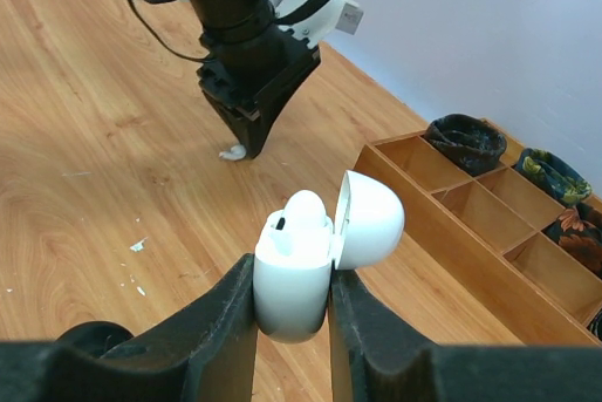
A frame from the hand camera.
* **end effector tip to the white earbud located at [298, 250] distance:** 3 centimetres
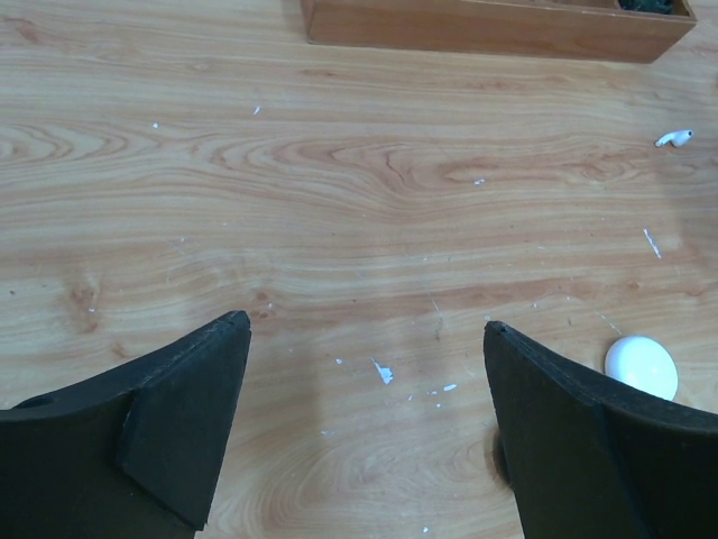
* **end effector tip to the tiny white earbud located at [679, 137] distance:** 40 centimetres
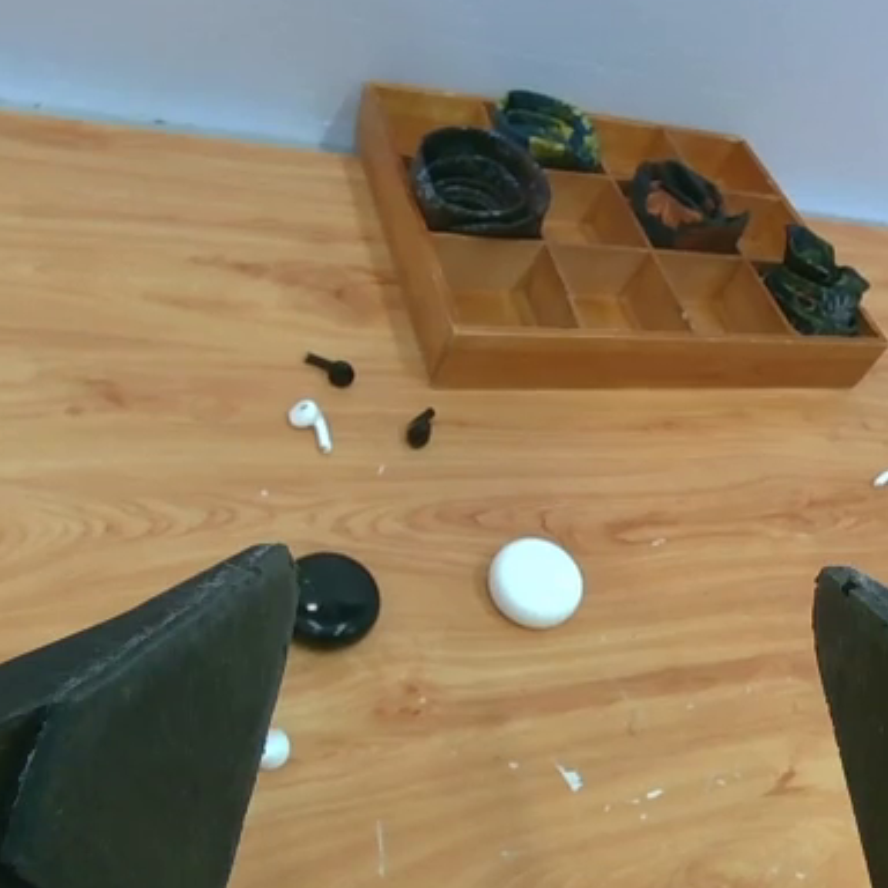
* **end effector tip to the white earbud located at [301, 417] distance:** 37 centimetres
